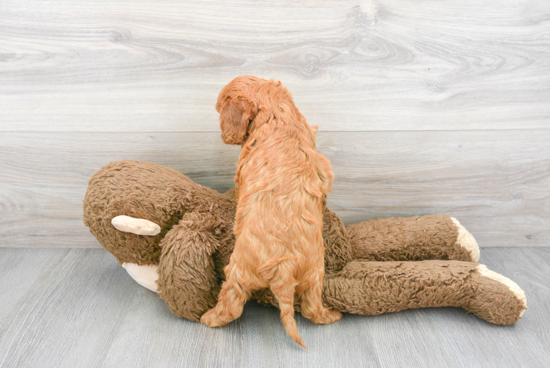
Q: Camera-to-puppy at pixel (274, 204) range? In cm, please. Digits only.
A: 64.9
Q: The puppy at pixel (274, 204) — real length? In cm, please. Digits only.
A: 35.0
